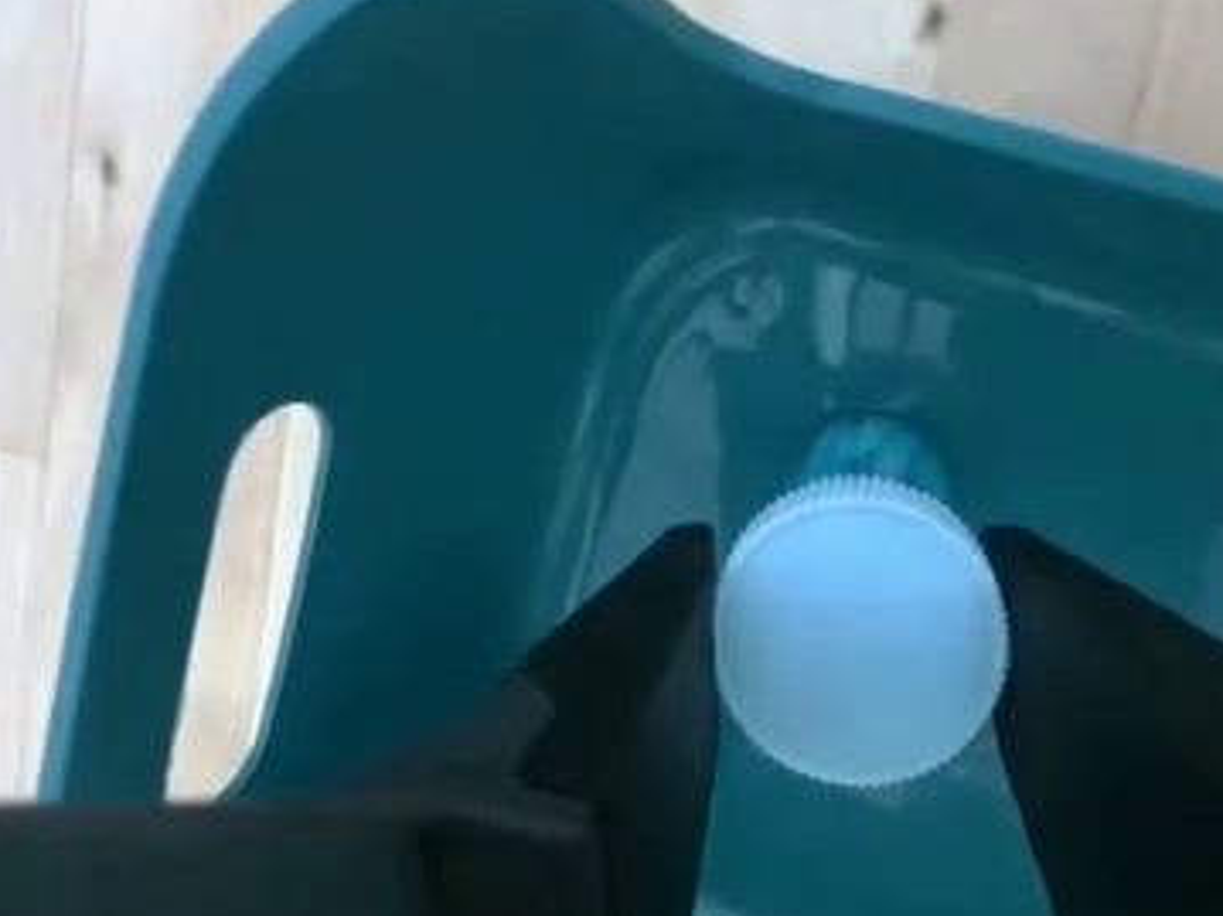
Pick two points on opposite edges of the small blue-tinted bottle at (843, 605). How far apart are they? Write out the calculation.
Real span ≈ 2.7 cm
Endpoints: (787, 492), (928, 772)
Apparent span = √((928 - 787)² + (772 - 492)²) = 313 px
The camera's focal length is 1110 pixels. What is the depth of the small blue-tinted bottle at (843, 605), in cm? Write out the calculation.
Depth = focal length × real span / apparent span = 1110 × 2.7 / 313 = 9.6 cm
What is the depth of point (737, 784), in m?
0.168
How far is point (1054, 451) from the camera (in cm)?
15.2
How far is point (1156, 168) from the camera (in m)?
0.098
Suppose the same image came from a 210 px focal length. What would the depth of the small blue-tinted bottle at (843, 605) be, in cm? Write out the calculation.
Depth = focal length × real span / apparent span = 210 × 2.7 / 313 = 1.8 cm
